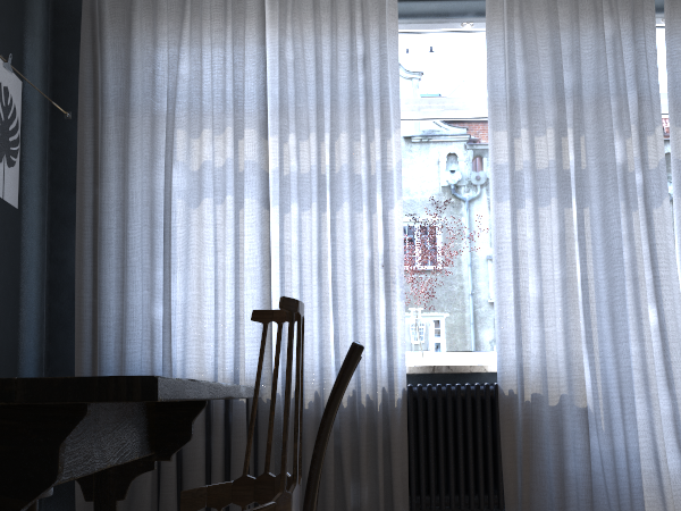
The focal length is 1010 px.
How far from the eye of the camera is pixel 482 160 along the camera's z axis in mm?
5358

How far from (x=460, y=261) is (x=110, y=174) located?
6.06ft

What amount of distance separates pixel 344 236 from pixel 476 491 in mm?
1385

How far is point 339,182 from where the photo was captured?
4917mm

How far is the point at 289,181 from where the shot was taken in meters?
4.91

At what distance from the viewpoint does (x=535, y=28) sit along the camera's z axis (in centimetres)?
504

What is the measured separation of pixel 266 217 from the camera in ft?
16.1

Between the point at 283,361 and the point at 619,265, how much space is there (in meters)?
1.67

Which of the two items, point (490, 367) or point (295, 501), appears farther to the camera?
point (490, 367)

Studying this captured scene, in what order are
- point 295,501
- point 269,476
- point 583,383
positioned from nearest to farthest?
point 295,501, point 269,476, point 583,383

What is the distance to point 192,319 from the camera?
190 inches

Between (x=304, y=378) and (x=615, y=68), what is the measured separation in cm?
215

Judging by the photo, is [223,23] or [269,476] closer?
[269,476]

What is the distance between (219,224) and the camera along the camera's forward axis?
491cm

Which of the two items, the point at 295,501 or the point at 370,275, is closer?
the point at 295,501

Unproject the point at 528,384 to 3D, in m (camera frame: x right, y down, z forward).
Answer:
(0.89, 0.61, 4.76)

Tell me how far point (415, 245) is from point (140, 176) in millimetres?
1401

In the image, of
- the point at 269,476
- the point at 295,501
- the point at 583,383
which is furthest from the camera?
the point at 583,383

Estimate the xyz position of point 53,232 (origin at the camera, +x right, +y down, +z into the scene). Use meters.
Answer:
(-1.45, -0.12, 5.08)

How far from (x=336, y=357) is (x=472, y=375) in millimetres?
713

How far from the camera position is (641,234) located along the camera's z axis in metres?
4.92

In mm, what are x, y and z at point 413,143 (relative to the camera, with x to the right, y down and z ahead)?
(388, -594, 5367)

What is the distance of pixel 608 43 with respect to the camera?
5042 millimetres
